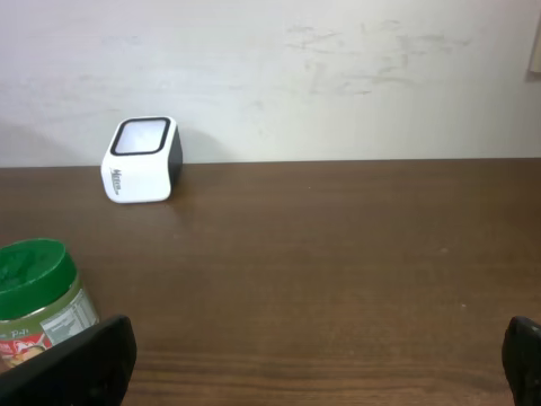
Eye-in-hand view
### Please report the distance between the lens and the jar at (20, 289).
Roughly 24.2 cm

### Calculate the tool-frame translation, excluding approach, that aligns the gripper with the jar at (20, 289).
19.7 cm left, 8.2 cm down

